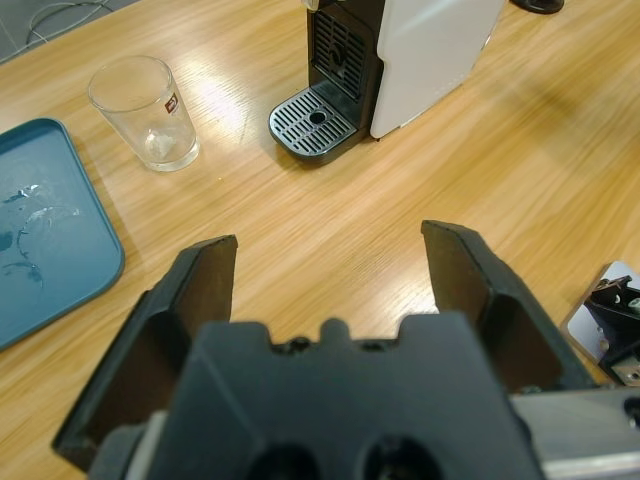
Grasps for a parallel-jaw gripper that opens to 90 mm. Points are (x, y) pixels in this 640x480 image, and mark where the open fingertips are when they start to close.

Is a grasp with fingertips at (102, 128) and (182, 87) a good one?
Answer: Yes

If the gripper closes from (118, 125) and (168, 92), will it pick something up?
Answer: No

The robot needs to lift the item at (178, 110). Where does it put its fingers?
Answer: [[98, 128], [189, 91]]

